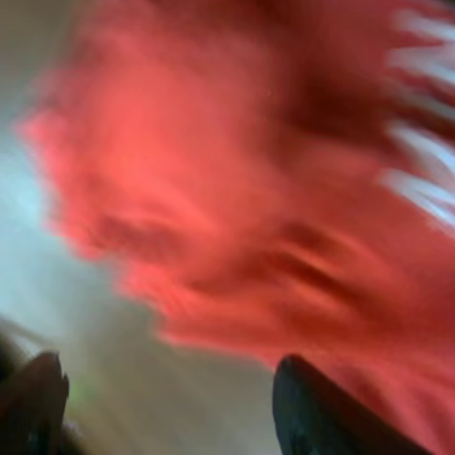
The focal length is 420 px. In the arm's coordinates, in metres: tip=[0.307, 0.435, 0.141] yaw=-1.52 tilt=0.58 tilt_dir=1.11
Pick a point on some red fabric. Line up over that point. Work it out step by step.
Red fabric: pixel (306, 208)
Where the gripper would land: (303, 255)
Offset right in the image ≈ 0.000 m
Offset up in the image ≈ 0.023 m
Image right, in the arm's axes = (cos(yaw), sin(yaw)) = (cos(-1.52), sin(-1.52)) = (0.051, -0.999)
Image up, in the arm's axes = (-sin(yaw), cos(yaw)) = (0.999, 0.051)
Move = offset right × image right + offset up × image up = 0.000 × (0.051, -0.999) + 0.023 × (0.999, 0.051) = (0.023, 0.001) m
Target = tip + move = (0.307, 0.435) + (0.023, 0.001) = (0.330, 0.436) m
Distance to move = √(0.023² + 0.001²) = 0.023 m
Already lined up (within 0.02 m)? 0.023 ≥ 0.02, so no
